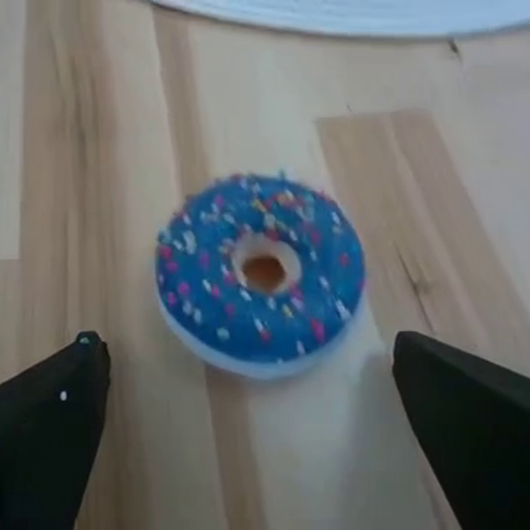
Getting the TCP in line with the coin-sized blue sprinkled donut at x=261, y=276 takes 0.0 in right and 0.7 in up.
